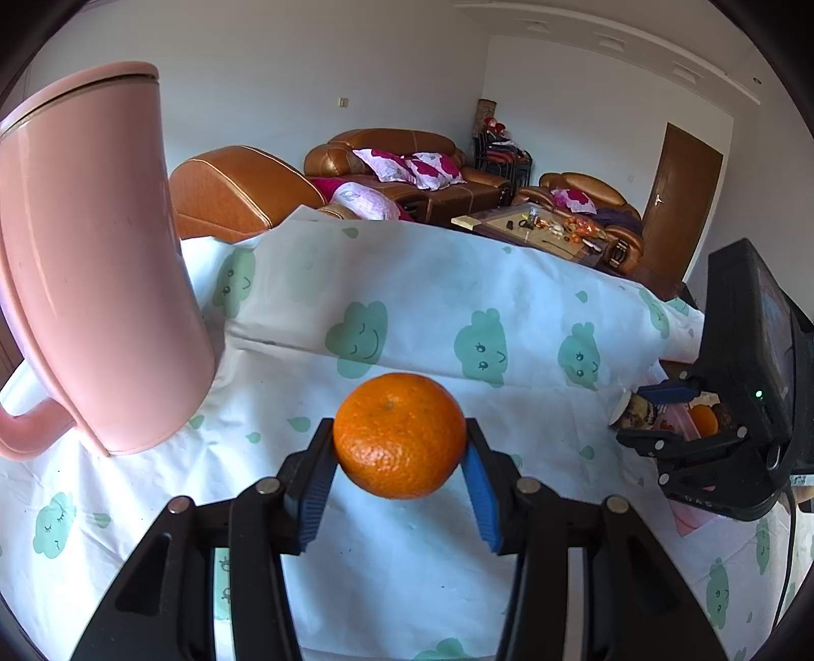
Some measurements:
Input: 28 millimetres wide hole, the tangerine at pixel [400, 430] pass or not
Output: Nope.
